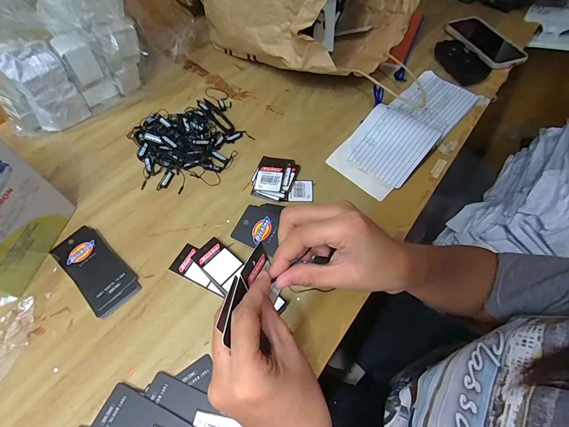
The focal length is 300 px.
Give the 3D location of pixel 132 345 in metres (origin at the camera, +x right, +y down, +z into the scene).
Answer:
(-0.159, 0.138, 0.314)

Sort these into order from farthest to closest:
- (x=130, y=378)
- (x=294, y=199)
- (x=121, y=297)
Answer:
(x=294, y=199)
(x=121, y=297)
(x=130, y=378)

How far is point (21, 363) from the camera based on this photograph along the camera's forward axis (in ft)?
1.01

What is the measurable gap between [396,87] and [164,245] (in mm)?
463

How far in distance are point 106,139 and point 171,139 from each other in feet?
0.37

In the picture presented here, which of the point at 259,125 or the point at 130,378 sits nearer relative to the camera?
the point at 130,378

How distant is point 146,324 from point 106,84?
1.222 ft

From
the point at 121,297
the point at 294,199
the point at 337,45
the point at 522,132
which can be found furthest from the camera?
the point at 522,132

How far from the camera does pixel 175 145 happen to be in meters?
0.44

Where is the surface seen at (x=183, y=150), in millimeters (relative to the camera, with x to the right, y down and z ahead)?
(-148, -92, 439)

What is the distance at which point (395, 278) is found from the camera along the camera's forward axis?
214 millimetres

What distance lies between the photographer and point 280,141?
0.46 metres

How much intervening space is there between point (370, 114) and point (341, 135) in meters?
0.05

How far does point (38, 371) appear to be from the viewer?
0.30 metres

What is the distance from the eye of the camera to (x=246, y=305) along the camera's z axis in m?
0.18

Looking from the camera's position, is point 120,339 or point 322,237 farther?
point 120,339

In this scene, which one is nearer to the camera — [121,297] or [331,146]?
[121,297]

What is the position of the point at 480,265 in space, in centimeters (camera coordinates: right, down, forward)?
(19.9, 5.3, 30.4)

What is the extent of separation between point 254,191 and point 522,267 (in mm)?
307

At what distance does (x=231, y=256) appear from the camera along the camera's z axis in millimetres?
354

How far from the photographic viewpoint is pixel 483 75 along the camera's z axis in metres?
0.52

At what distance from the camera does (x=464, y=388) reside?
0.799ft

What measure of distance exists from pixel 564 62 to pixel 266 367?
1.21 m
